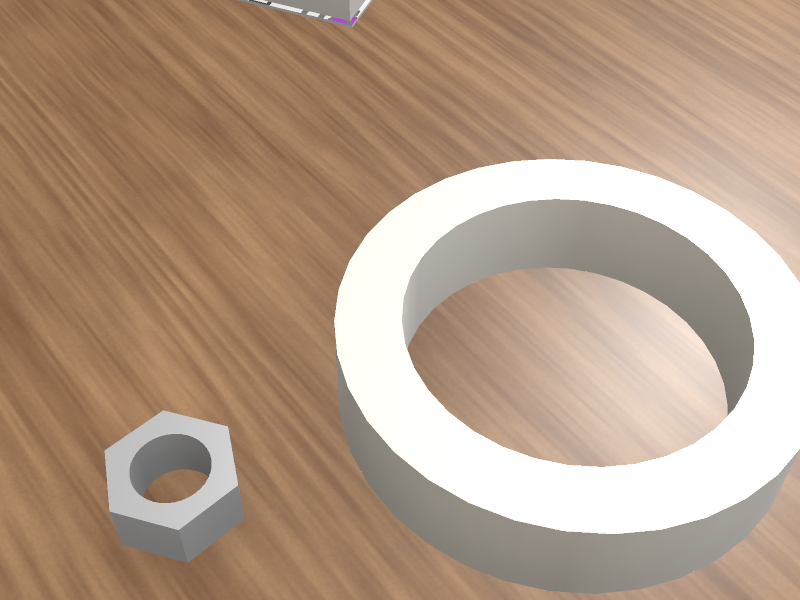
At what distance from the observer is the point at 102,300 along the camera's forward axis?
0.27m

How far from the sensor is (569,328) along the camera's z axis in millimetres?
264

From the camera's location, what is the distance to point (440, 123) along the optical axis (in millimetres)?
316

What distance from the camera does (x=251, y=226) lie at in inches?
11.29

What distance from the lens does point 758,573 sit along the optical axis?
0.22m

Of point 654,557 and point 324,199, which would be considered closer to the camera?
point 654,557

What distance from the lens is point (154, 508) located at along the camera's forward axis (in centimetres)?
21.4

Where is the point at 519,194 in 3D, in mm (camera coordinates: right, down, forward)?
(29, -26, 261)

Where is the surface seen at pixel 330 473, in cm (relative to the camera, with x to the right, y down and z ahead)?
(-1.5, 3.8, 23.6)

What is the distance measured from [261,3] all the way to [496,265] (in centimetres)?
13.9

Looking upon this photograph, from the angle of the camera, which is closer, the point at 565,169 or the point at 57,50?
the point at 565,169

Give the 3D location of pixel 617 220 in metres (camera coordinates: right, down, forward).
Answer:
(0.053, -0.019, 0.261)

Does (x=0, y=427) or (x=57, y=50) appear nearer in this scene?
(x=0, y=427)

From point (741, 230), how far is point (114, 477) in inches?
5.97

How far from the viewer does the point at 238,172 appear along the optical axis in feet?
0.99

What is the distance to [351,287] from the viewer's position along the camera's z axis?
9.45 inches

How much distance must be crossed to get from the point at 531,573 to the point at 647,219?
0.09 meters

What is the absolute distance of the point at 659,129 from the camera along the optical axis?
0.32 metres

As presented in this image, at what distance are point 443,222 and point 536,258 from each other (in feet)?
0.11

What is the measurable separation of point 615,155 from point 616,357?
7.4cm

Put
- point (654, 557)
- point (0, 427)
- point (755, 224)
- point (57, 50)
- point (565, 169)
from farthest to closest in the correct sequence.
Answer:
point (57, 50)
point (755, 224)
point (565, 169)
point (0, 427)
point (654, 557)

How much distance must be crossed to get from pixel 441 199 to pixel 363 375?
0.185ft

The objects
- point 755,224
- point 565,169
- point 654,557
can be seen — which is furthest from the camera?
point 755,224
